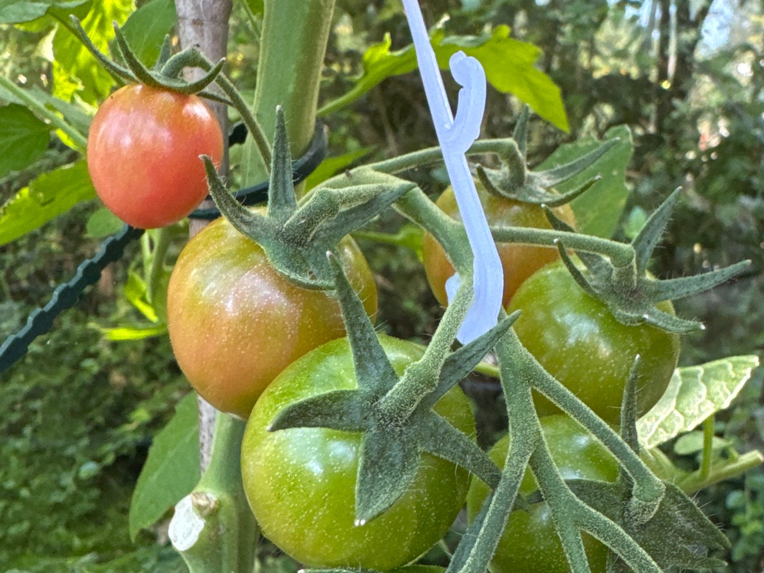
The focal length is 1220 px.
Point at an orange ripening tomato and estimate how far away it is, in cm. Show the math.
Pixel: (250, 315)
Endpoints: (172, 337), (373, 277)
Apparent span = √((373 − 172)² + (337 − 277)²) = 210 px
True span ≈ 3.8 cm
Distance from the camera = focal length × true span / apparent span = 1220 × 3.8 / 210 = 22.1 cm
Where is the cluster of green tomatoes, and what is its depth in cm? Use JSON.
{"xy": [324, 526], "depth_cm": 19.5}
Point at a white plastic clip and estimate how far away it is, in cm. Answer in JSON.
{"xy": [449, 126], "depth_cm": 21.2}
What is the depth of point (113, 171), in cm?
24.6
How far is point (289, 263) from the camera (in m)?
0.21
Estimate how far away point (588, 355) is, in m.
0.22
